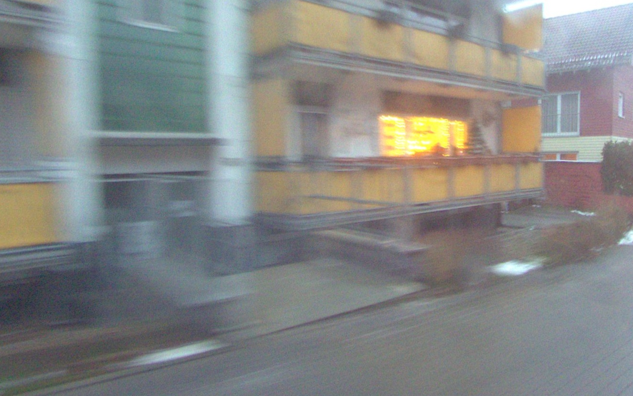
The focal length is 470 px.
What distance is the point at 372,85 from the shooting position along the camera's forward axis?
11.3 m

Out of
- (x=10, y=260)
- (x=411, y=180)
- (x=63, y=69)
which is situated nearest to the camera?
(x=10, y=260)

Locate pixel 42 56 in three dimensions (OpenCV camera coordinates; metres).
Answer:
(-3.64, -1.82, 6.52)

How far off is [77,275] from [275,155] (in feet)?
12.1

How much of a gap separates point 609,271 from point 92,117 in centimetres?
839

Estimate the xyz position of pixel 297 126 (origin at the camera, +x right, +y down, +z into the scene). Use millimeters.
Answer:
(-397, -1525, 10464)

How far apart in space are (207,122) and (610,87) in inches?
757

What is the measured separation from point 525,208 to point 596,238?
32.8ft

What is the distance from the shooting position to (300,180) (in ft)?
27.1

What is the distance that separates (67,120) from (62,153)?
0.50m

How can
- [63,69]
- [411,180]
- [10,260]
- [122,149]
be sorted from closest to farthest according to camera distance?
[10,260] < [63,69] < [122,149] < [411,180]

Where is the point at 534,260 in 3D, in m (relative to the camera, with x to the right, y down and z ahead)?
(3.61, 0.99, 7.65)

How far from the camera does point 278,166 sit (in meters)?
8.73

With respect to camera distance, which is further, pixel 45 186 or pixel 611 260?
pixel 611 260

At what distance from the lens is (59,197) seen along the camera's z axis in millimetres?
6213

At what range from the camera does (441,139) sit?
13.4 meters

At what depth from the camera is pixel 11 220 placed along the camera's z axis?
586cm

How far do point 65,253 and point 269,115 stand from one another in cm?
394

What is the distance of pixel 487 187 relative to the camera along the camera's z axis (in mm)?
11792

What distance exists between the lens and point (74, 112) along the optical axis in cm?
756

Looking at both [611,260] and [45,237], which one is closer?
[45,237]

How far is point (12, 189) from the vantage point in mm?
5841

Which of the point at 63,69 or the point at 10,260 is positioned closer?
the point at 10,260
